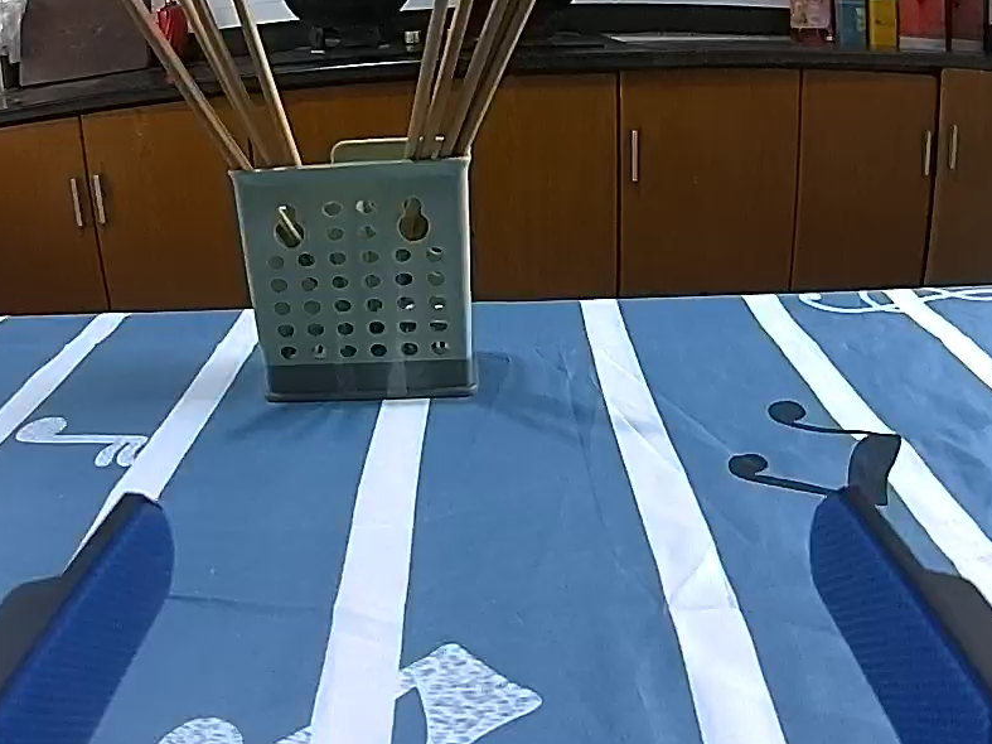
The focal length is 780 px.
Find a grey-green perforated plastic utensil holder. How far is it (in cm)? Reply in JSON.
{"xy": [359, 241], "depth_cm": 41.6}
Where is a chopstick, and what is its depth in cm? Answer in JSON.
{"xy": [430, 47], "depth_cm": 35.7}
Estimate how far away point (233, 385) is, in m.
0.47
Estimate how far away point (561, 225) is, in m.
1.60
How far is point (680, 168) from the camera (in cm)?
157.6
